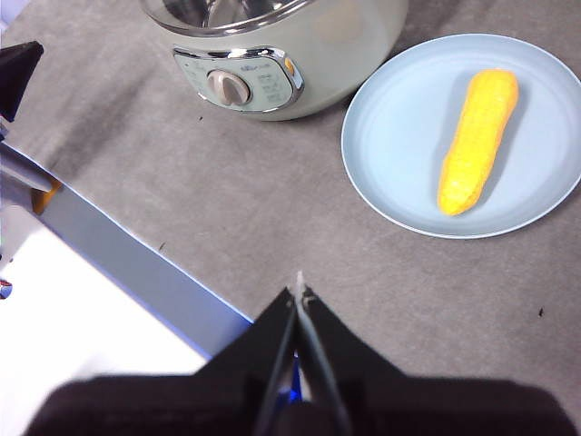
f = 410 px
The horizontal direction the steamer must move in the image to reach the plate seen at (399, 119) is right.
Taking the steamer as reference, the corn appears on the right side in the photo.
Toward the steamer, the corn must move in the image in this vertical direction: up.
